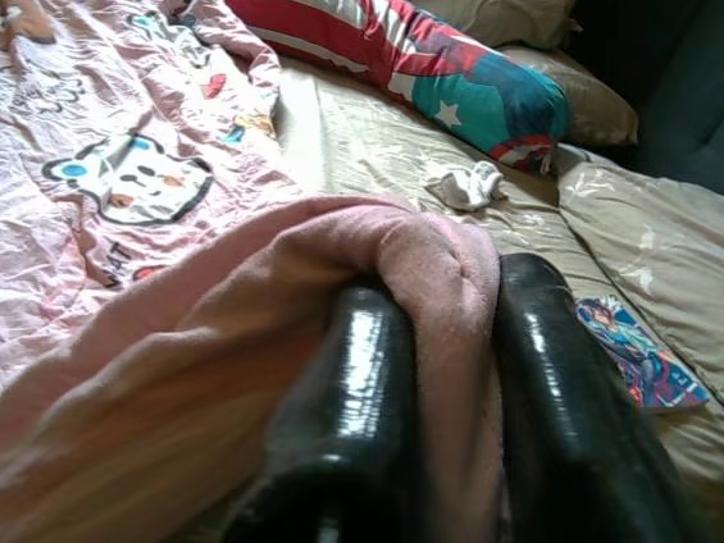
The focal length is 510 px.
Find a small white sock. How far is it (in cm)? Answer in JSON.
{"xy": [465, 188], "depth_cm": 92.0}
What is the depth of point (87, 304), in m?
0.48
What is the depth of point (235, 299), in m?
0.10
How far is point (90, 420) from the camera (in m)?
0.11
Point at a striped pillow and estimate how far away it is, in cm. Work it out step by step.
Position in the image: (400, 48)
Opposite edges: (381, 87), (419, 9)
Span in the image = sqrt((419 - 381)^2 + (87 - 9)^2) = 87 px
Real span ≈ 19.8 cm
Distance = focal length * real span / span in the image = 510 * 19.8 / 87 = 116.1 cm
